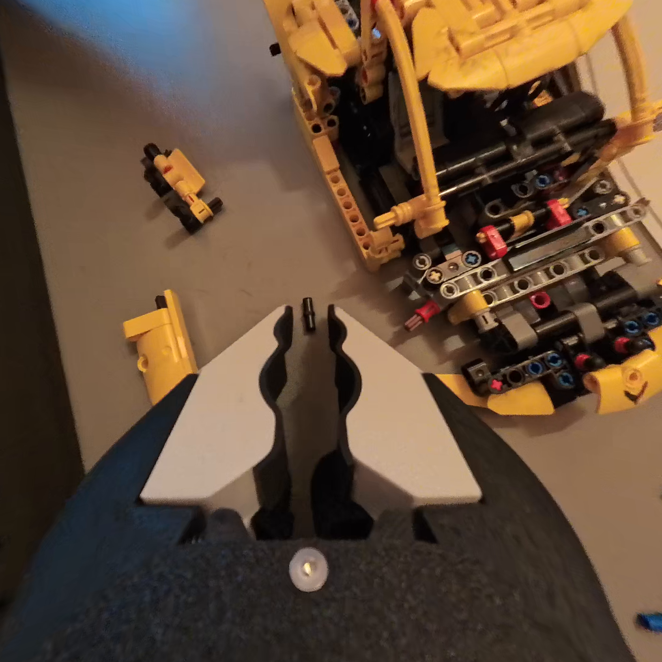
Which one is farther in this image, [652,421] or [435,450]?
[652,421]

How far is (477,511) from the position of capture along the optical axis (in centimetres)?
6.1

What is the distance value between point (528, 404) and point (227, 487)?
12.2 cm

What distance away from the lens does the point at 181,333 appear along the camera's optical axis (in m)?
0.143

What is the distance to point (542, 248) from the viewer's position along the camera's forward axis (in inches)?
5.23

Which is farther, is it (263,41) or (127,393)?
(263,41)

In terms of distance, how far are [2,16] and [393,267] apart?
307 mm

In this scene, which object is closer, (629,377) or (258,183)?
(629,377)

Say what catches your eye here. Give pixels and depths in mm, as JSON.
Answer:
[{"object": "small black pin", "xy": [308, 313], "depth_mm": 156}, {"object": "small yellow-black sub-assembly", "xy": [180, 186], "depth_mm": 166}]

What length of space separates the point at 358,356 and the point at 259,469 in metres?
0.047

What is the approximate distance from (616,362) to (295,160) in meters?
0.174

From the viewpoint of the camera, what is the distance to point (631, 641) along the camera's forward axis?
126 mm

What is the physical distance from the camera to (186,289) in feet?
0.541

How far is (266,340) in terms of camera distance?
0.355ft

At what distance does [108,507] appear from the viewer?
0.191ft

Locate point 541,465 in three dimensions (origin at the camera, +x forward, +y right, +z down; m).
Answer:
(0.142, 0.089, 0.058)

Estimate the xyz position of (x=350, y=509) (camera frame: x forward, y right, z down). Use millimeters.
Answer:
(139, 8, 77)

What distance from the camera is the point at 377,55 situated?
13.4 cm
